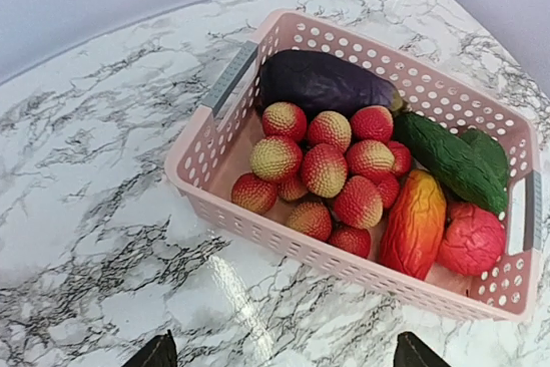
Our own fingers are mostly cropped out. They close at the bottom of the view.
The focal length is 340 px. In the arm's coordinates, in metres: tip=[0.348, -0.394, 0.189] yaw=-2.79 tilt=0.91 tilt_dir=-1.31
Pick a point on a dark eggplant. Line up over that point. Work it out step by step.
Dark eggplant: at (325, 81)
Going straight down, the gripper lands at: (259, 345)
Gap right in the image ≈ 0.050 m
Gap up in the image ≈ 0.208 m
Image right, in the arm's axes = (cos(yaw), sin(yaw)) = (cos(-2.79), sin(-2.79)) = (-0.939, -0.344)
Image up, in the arm's axes = (-sin(yaw), cos(yaw)) = (0.344, -0.939)
Move = gap right × image right + gap up × image up = 0.050 × (-0.939, -0.344) + 0.208 × (0.344, -0.939) = (0.025, -0.213) m
Goal = tip + move = (0.348, -0.394) + (0.025, -0.213) = (0.373, -0.607) m
Length of the move = √(0.025² + (-0.213)²) = 0.214 m
Lined up before the move (within 0.02 m)? 0.214 ≥ 0.02, so no
